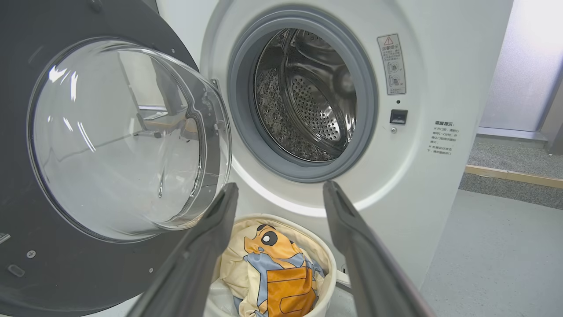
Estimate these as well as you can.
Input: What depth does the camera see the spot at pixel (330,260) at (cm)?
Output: 43.4 centimeters
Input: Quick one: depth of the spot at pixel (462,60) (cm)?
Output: 25.3 centimeters
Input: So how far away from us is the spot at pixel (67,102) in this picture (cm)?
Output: 22.9 centimeters
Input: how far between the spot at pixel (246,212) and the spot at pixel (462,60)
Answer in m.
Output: 0.610 meters
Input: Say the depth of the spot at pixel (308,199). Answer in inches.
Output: 20.7 inches
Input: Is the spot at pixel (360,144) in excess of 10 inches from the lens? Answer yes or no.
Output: Yes
